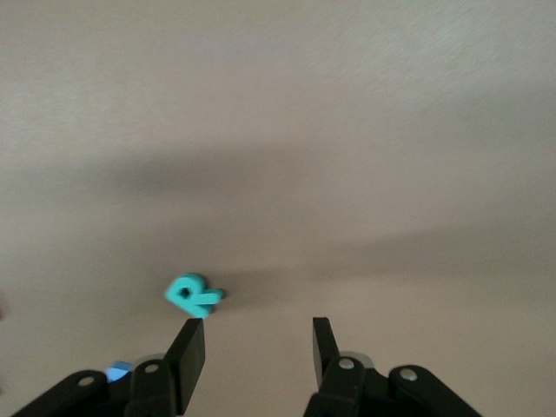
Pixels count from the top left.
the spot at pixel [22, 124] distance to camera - 22.4 cm.
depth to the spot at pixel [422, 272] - 23.7 cm.
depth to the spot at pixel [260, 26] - 20.0 cm.
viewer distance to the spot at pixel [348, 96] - 20.8 cm.
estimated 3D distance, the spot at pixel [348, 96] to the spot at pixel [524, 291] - 18.6 cm.
